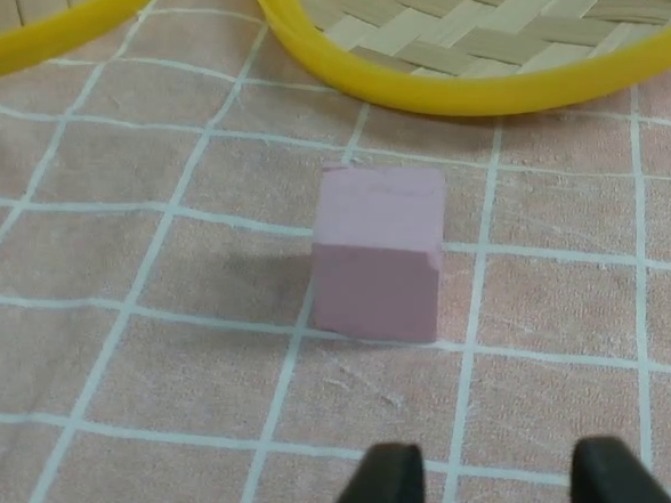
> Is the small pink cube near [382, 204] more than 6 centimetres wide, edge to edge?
No
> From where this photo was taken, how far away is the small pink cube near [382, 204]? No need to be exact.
It's about 11 inches away.
